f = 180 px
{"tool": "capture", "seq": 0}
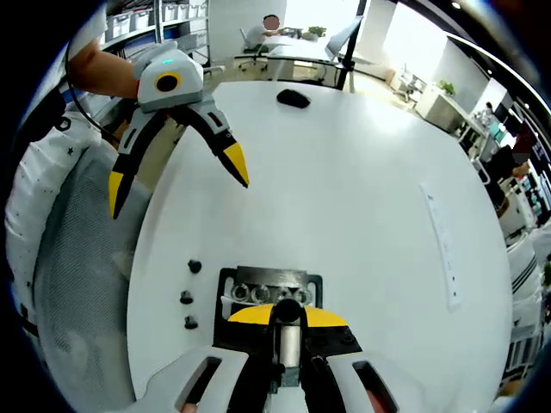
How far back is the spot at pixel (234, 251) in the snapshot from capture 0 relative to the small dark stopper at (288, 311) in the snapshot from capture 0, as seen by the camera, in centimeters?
13.0cm
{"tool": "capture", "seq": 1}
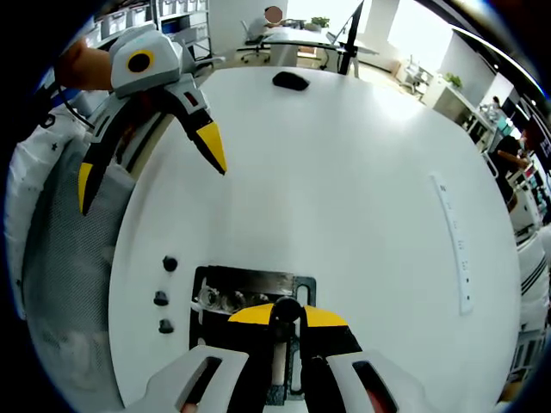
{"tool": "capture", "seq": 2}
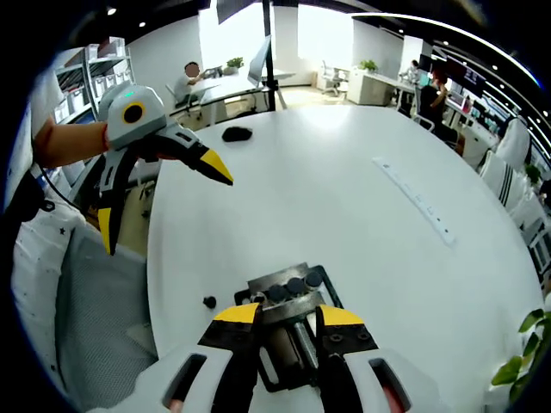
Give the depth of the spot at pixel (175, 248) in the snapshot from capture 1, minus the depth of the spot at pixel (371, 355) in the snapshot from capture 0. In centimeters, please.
15.1cm
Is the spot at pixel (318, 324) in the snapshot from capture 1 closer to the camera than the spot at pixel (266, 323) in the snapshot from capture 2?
yes
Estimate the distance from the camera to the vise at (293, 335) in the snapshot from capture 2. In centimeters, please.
18.5cm
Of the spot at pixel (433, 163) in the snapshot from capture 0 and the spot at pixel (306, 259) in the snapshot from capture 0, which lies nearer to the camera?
the spot at pixel (306, 259) in the snapshot from capture 0
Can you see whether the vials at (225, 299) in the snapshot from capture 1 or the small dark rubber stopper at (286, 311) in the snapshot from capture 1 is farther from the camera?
the vials
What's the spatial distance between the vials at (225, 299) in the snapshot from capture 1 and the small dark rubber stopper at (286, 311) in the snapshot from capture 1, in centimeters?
5.6cm
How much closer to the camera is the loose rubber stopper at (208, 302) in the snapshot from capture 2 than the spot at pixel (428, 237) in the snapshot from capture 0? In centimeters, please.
6.6cm
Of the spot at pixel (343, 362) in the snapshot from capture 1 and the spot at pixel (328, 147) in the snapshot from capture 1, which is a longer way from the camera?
the spot at pixel (328, 147) in the snapshot from capture 1
